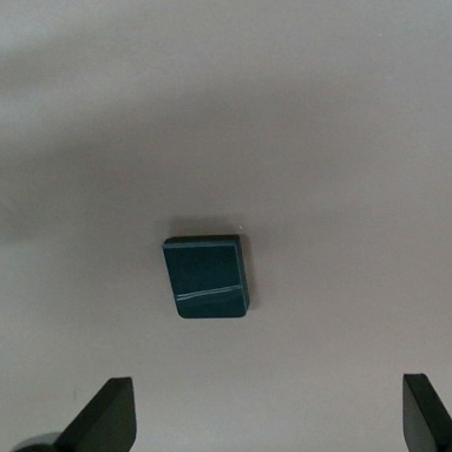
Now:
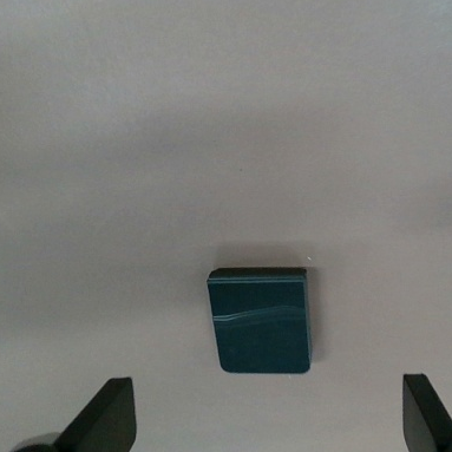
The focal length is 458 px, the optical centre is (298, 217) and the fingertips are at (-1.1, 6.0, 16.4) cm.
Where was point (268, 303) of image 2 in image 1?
[210, 263]
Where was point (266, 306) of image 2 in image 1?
[208, 265]
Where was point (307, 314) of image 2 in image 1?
[241, 272]
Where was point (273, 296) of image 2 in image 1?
[214, 258]
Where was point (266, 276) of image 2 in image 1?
[207, 242]
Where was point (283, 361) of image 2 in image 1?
[226, 309]
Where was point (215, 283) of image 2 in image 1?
[169, 248]
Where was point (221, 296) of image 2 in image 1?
[175, 259]
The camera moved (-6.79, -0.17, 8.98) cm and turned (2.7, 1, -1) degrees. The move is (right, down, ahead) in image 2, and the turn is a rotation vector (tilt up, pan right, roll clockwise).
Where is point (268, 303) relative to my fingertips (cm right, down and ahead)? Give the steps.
In image 1: (210, 263)
Lens distortion: small
Corrected for the turn = (210, 263) rotated by (-2.7, -1, 1) degrees = (200, 283)
Disparity in x = 200 − 268 = -68 px
Pixels from centre = 200 − 298 = -98 px
Depth = (focal length × move right − pixels from centre × move ahead) / disparity = (458 × (-6.79) − (-98) × 8.98) / (-68) = (-3109.82 − (-880.04)) / (-68) = -2229.78 / (-68) = 32.8 cm
Right of the camera = (x − centre x) × depth / focal length = (268 − 298) × 32.8 / 458 = -2.1 cm
Down from the camera = (y − centre y) × depth / focal length = (303 − 217) × 32.8 / 458 = 6.2 cm
Offset = (right, down, depth) − fingertips = (-2.1, 6.2, 32.8) − (-1.1, 6.0, 16.4) = (-1.0, 0.2, 16.4) cm
Would the fingertips close on that exact spot? no
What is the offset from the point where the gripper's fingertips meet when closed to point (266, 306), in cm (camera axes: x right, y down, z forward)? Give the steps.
In image 1: (208, 265)
Lens distortion: small
Corrected for the turn = (208, 265) rotated by (-2.7, -1, 1) degrees = (198, 285)
Disparity in x = 198 − 266 = -68 px
Pixels from centre = 198 − 298 = -100 px
Depth = (focal length × move right − pixels from centre × move ahead) / disparity = (458 × (-6.79) − (-100) × 8.98) / (-68) = (-3109.82 − (-898)) / (-68) = -2211.82 / (-68) = 32.5 cm
Right of the camera = (x − centre x) × depth / focal length = (266 − 298) × 32.5 / 458 = -2.3 cm
Down from the camera = (y − centre y) × depth / focal length = (306 − 217) × 32.5 / 458 = 6.3 cm
Offset = (right, down, depth) − fingertips = (-2.3, 6.3, 32.5) − (-1.1, 6.0, 16.4) = (-1.2, 0.3, 16.1) cm
Would the fingertips close on that exact spot? no
